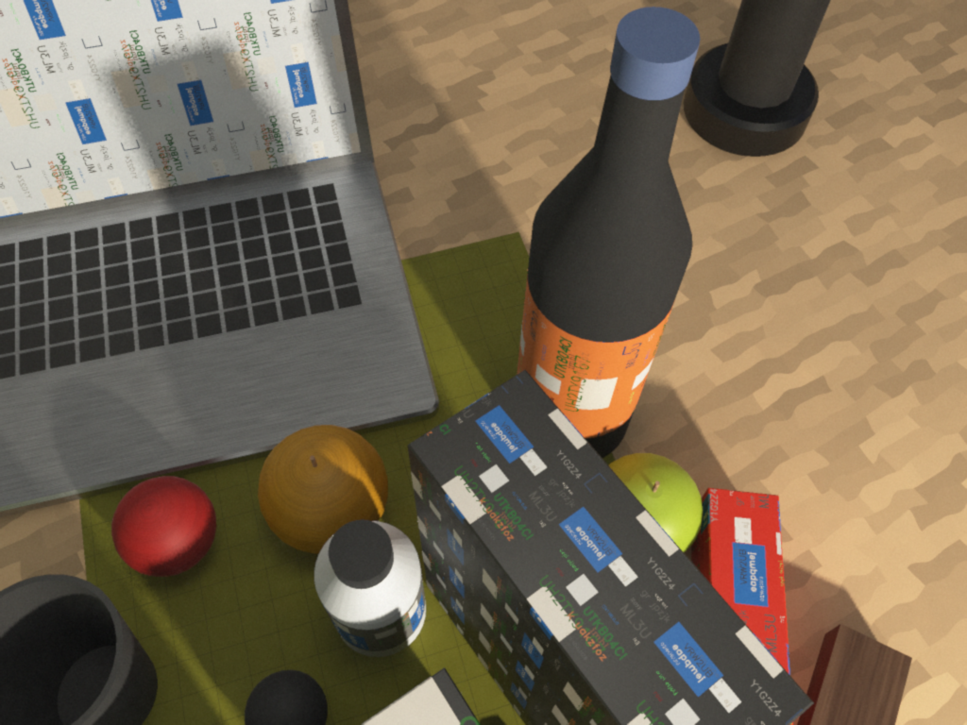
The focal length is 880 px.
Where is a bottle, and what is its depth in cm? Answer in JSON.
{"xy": [613, 239], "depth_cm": 37.7}
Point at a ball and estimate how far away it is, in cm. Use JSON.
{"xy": [286, 700], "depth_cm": 44.4}
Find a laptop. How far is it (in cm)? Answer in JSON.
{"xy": [189, 243], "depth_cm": 62.3}
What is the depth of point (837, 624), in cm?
51.0
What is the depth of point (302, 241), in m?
0.626
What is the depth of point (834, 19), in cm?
77.4
